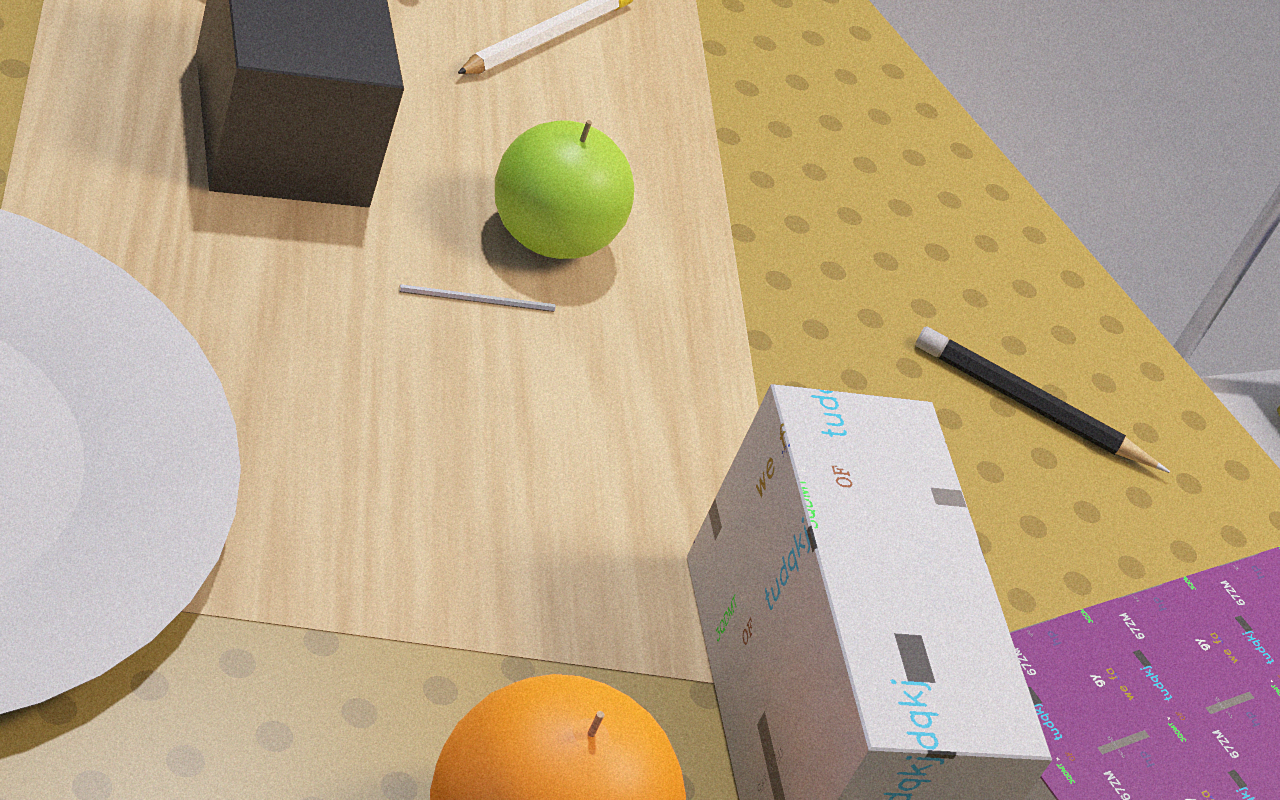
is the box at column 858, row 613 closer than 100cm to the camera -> yes
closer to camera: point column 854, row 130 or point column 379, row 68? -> point column 379, row 68
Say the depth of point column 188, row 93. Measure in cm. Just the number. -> 95
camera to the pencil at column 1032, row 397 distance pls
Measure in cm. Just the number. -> 97
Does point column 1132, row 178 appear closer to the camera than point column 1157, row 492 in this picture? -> no
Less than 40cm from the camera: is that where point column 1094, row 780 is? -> no
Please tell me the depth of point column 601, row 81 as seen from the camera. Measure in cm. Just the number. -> 105
